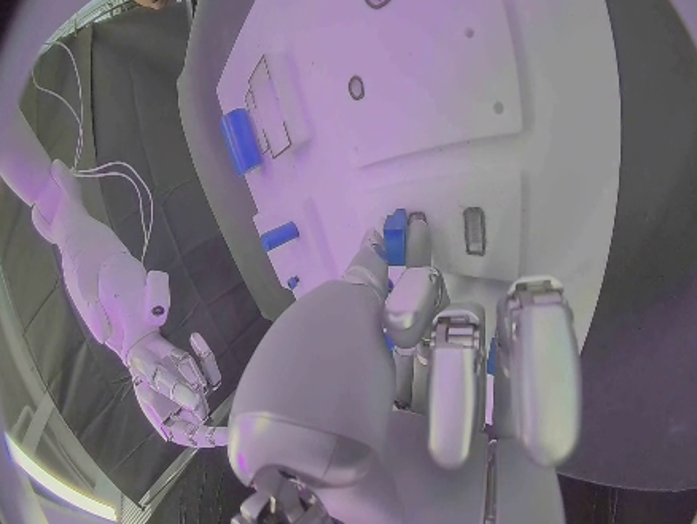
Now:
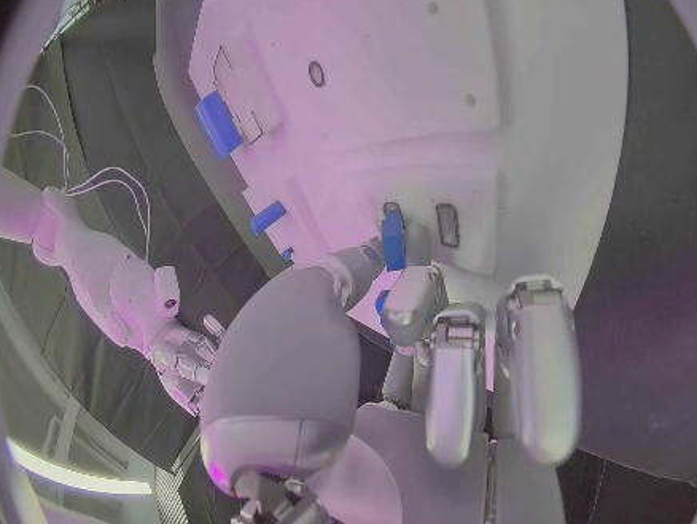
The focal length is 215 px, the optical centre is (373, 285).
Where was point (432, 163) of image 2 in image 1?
[460, 171]
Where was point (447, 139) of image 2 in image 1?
[475, 148]
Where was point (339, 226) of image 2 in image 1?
[355, 250]
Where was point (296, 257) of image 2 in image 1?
[300, 287]
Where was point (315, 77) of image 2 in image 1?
[354, 90]
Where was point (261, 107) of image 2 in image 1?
[292, 119]
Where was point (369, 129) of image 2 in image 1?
[403, 139]
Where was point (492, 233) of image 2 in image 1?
[517, 235]
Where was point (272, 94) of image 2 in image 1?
[304, 110]
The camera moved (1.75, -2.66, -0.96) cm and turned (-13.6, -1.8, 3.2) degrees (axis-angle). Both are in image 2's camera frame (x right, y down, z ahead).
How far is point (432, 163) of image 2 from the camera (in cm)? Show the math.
In image 1: (460, 171)
Lens distortion: too large to triangulate
Depth by eye ≈ 9.8 cm
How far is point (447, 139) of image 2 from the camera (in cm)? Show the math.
In image 1: (475, 148)
Lens distortion: too large to triangulate
Depth by eye ≈ 8.7 cm
